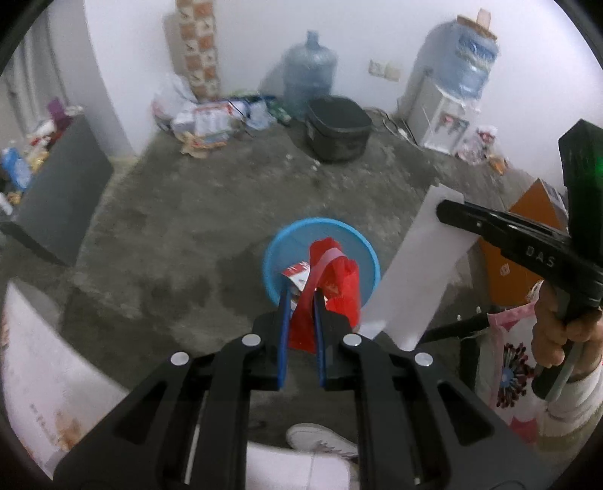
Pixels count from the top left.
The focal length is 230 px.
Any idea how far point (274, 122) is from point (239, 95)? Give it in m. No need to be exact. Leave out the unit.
0.35

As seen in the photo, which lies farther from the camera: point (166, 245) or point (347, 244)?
point (166, 245)

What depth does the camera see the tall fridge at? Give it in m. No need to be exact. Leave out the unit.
not in frame

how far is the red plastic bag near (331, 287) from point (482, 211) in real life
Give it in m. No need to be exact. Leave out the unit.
0.12

